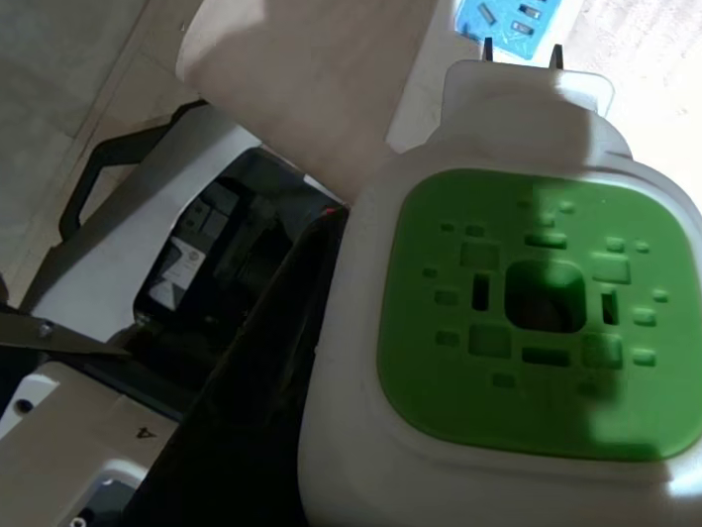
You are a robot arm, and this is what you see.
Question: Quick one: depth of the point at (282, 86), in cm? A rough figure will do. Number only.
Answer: 28

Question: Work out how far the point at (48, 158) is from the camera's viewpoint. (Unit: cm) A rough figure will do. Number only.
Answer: 117

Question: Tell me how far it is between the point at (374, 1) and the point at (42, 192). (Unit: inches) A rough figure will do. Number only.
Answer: 42

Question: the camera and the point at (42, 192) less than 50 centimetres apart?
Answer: No.

